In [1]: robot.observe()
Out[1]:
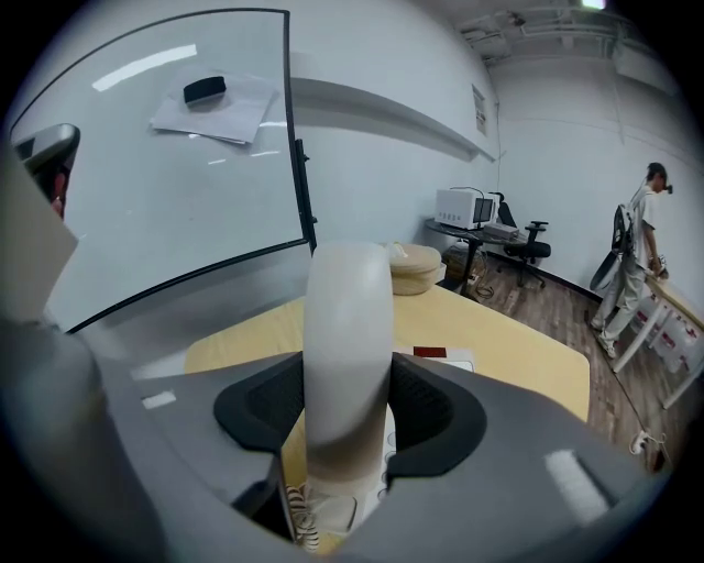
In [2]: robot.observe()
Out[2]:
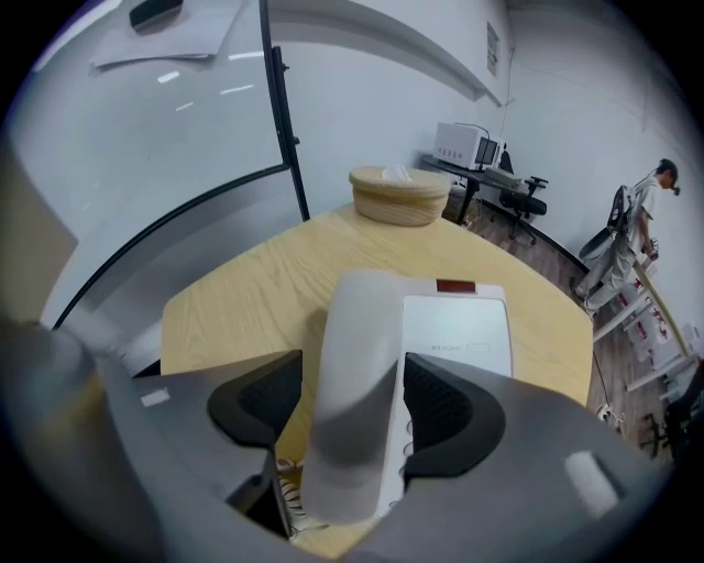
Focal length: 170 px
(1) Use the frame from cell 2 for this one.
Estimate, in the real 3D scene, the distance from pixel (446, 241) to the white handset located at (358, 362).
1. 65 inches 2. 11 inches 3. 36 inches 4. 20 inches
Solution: 2
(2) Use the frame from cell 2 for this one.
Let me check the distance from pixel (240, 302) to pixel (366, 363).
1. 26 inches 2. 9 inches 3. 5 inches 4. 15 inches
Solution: 2
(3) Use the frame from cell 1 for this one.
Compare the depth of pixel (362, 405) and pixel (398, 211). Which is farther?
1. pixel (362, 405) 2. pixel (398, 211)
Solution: 2
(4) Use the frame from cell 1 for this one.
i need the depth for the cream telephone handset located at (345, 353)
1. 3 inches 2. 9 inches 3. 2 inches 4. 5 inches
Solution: 1
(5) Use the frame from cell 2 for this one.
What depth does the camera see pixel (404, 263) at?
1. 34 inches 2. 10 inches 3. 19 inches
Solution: 2
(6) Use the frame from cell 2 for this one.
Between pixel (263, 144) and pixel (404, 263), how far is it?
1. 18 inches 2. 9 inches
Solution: 1
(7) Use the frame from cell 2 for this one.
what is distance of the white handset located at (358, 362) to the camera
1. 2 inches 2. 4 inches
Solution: 2
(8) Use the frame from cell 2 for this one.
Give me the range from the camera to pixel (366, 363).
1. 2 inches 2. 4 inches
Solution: 2
